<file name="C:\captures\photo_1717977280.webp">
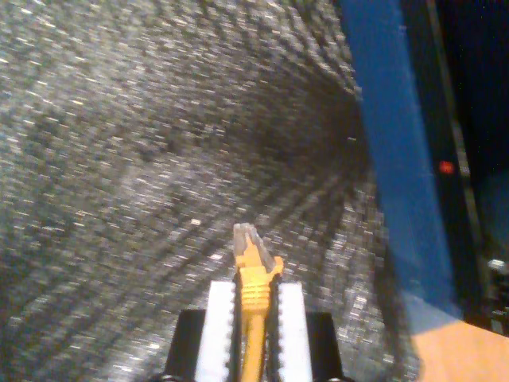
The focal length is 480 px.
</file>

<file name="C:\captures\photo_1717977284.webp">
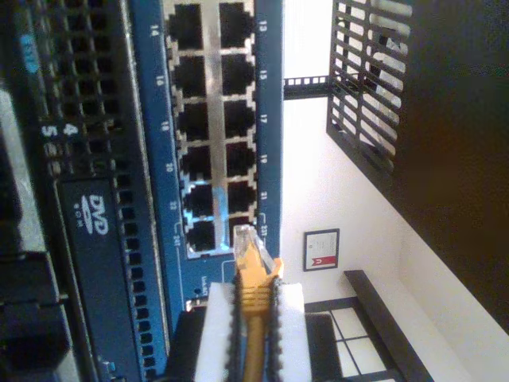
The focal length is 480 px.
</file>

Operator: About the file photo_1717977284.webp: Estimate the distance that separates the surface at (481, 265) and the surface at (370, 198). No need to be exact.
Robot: 412 centimetres
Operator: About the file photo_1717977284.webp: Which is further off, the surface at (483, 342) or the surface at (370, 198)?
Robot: The surface at (370, 198)
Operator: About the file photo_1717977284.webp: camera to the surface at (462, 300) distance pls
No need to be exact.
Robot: 375 centimetres
